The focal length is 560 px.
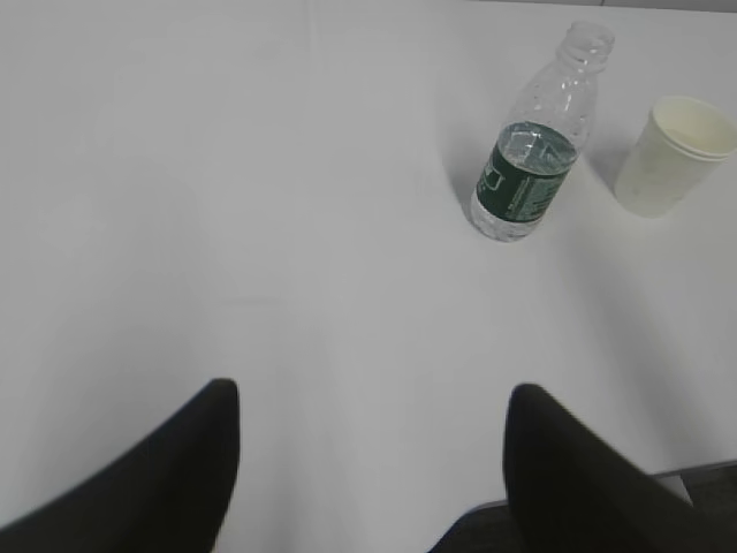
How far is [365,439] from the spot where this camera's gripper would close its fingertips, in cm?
23.1

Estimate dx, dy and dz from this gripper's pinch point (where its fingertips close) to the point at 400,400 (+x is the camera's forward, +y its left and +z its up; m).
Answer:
(0.237, -0.018, -0.058)

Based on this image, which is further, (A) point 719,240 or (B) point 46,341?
(A) point 719,240

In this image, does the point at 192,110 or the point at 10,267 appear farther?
the point at 192,110

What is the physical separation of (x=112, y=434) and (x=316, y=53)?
0.413 m

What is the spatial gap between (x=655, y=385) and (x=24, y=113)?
20.43 inches

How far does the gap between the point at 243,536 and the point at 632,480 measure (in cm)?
26.2

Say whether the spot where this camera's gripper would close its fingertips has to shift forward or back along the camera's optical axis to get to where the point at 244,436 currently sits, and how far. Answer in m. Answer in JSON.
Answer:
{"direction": "forward", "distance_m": 0.208}

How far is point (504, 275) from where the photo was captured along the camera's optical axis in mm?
437

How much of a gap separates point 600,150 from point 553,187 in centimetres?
18.3

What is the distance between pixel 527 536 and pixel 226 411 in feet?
0.200

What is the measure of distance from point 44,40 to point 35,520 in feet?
1.840

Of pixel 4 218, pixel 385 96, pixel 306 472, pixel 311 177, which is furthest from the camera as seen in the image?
pixel 385 96

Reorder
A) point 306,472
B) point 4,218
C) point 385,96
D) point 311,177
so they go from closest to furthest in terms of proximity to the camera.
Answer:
1. point 306,472
2. point 4,218
3. point 311,177
4. point 385,96

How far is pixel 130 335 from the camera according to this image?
1.164 feet

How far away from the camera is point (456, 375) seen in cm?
37.6

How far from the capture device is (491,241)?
0.457 m

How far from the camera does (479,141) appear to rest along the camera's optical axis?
0.536 m

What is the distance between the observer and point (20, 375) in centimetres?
32.8

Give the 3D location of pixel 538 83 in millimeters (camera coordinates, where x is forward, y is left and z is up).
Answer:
(376, -112, 115)

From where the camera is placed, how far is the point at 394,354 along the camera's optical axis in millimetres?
378

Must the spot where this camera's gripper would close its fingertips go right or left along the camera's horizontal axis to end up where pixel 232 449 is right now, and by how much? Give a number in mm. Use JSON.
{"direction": "left", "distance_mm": 29}

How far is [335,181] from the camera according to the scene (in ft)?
1.542

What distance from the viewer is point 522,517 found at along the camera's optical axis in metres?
0.109

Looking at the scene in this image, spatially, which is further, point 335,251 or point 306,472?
point 335,251

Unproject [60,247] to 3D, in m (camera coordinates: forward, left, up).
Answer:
(0.386, 0.208, 0.007)

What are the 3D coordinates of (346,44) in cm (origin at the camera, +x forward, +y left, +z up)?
(59.9, 2.3, 22.4)
